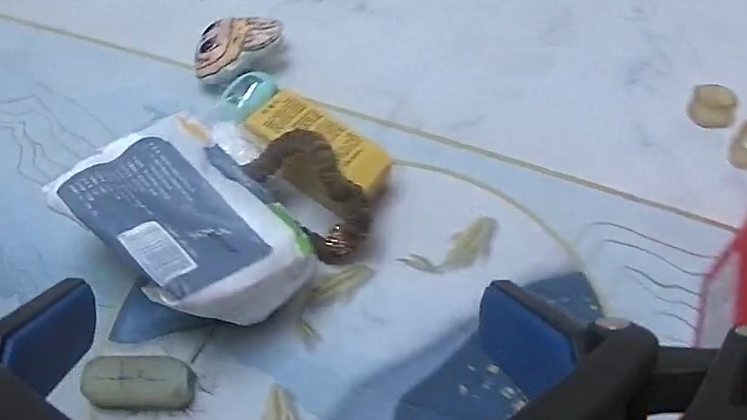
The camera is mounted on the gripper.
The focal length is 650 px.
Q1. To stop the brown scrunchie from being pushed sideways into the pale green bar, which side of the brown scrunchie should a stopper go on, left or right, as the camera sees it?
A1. left

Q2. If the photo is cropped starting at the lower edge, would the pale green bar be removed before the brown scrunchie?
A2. yes

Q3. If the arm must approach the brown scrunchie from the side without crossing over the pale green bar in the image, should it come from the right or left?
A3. right

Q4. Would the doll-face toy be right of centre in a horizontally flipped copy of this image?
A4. yes

